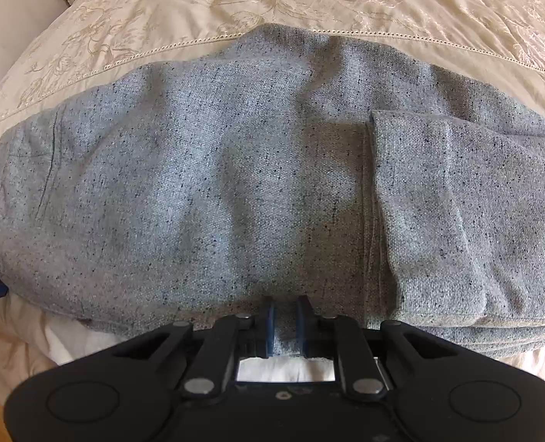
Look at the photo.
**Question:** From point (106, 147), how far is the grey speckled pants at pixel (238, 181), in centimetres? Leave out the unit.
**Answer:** 9.7

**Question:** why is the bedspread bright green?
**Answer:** it's not green, it's cream or beige

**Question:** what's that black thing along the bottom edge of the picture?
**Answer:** it's a black two-fingered gripper.

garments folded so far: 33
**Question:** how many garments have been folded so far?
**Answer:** 33 garments

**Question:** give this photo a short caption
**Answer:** grey speckled fabric on a cream bedspread

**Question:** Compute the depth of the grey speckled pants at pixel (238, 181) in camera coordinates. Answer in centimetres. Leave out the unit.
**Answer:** 16.9

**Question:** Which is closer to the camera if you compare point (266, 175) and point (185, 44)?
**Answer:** point (266, 175)

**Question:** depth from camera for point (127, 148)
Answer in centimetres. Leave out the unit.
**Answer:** 16.6

